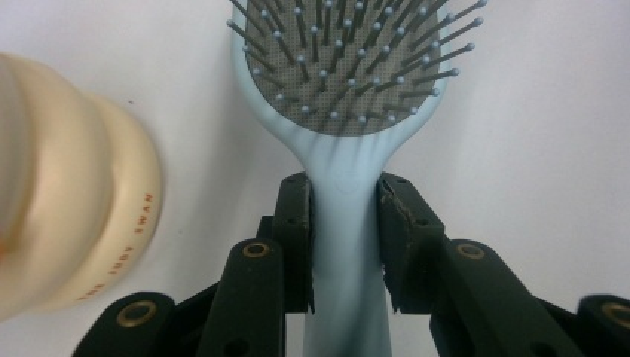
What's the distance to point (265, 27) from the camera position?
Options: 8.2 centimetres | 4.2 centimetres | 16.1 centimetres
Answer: 8.2 centimetres
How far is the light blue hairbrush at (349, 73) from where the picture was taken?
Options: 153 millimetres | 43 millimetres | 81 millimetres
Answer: 81 millimetres
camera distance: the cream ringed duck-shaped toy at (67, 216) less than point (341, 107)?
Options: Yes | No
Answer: No
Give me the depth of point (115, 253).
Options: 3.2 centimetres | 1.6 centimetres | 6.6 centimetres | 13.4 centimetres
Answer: 13.4 centimetres
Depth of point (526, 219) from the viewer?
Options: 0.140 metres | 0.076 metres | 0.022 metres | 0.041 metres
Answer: 0.140 metres
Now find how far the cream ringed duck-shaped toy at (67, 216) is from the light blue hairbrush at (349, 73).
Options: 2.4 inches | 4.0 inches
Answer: 4.0 inches
